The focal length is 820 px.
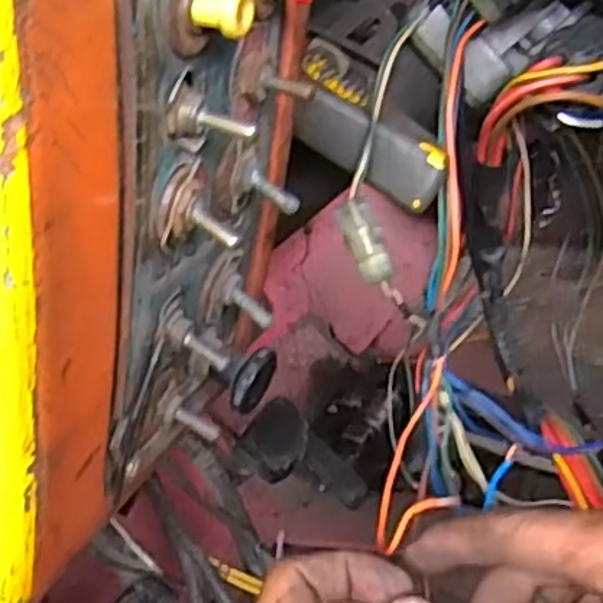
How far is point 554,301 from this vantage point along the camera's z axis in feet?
4.598

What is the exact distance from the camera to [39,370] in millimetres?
210

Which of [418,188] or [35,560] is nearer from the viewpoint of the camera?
[35,560]

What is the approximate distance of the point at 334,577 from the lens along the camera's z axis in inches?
12.05

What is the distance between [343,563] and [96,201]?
172mm

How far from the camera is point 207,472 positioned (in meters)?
0.484

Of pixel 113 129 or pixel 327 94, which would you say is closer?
pixel 113 129

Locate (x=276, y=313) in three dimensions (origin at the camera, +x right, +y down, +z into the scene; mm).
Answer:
(-36, 16, 1142)

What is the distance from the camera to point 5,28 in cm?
16.1

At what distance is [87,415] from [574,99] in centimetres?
23.0

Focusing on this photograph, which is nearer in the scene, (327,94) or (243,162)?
(243,162)

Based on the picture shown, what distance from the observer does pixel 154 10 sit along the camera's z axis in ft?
0.692

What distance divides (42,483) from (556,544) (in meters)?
0.168

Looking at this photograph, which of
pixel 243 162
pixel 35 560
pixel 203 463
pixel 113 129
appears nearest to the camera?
pixel 113 129

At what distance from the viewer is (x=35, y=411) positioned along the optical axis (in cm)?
21.6

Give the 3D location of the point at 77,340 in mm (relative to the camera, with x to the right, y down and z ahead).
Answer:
(-63, 11, 225)

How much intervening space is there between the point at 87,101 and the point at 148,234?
0.182 ft

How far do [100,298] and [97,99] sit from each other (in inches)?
2.32

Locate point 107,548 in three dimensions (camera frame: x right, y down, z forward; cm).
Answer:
(-14.4, 18.3, 59.8)

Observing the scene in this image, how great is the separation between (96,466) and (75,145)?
119mm

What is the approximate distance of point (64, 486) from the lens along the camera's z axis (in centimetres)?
25.1

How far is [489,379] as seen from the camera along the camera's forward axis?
1217 millimetres

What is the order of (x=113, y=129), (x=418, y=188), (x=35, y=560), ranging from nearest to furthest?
1. (x=113, y=129)
2. (x=35, y=560)
3. (x=418, y=188)
